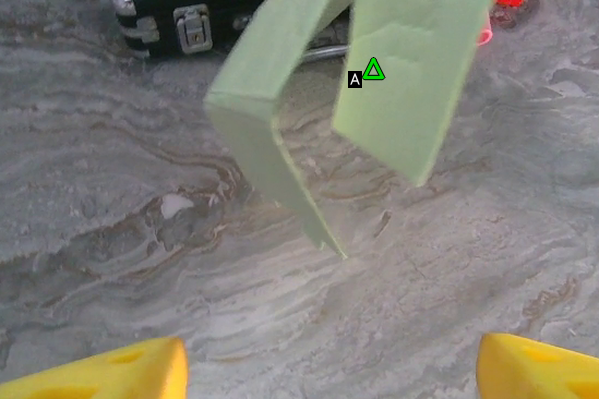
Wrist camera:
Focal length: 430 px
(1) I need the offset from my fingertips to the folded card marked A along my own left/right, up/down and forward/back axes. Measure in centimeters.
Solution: 0.9 centimeters right; 5.8 centimeters up; 2.1 centimeters forward
